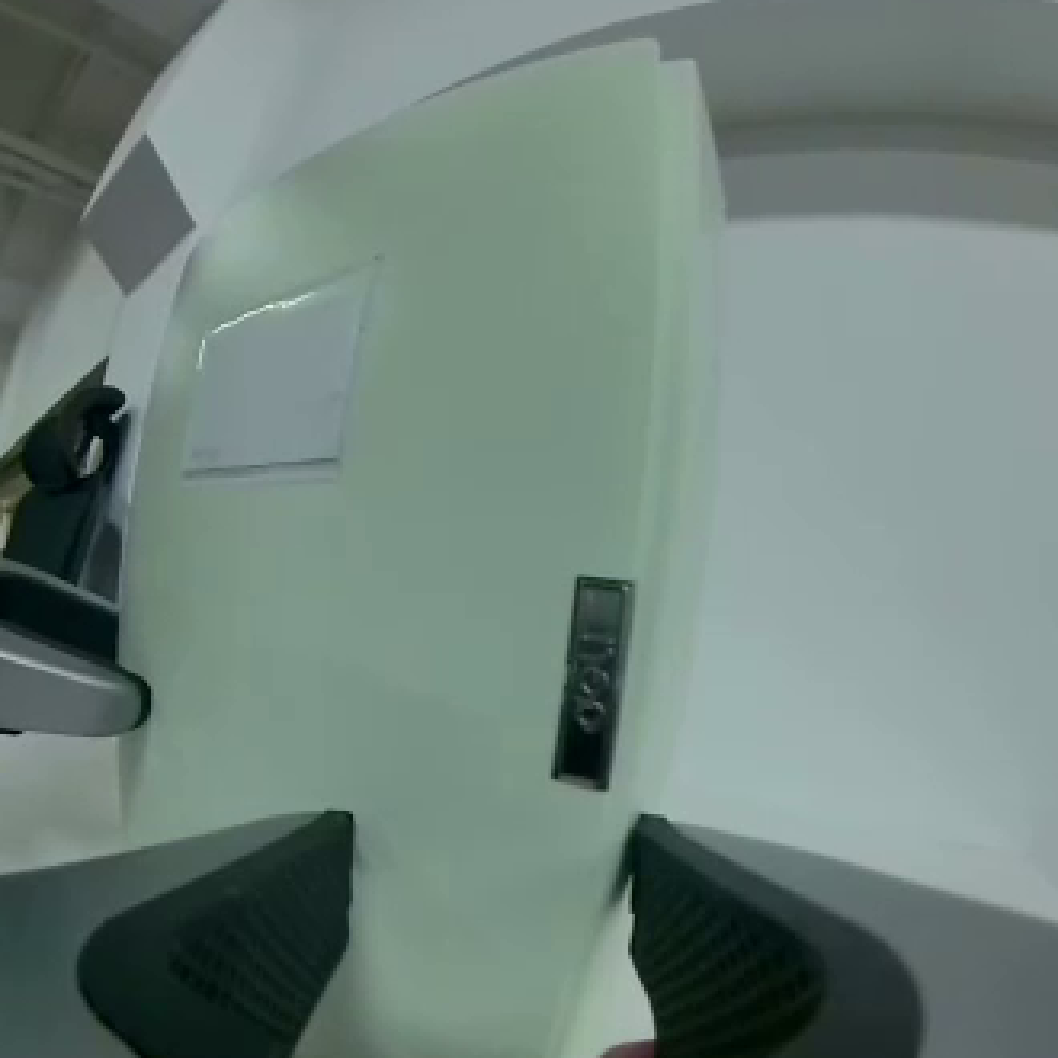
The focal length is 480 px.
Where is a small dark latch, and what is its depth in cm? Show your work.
Pixel: (591, 684)
Endpoints: (580, 784), (605, 580)
Size in pixels = √((605 − 580)² + (784 − 580)²) = 206 px
True size ≈ 3.5 cm
Distance from the camera = focal length × true size ÷ size in pixels = 480 × 3.5 ÷ 206 = 8.2 cm
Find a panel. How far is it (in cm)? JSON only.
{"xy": [434, 604], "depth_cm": 9.5}
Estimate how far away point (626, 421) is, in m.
0.079
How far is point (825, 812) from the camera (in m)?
0.339
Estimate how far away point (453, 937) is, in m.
0.084
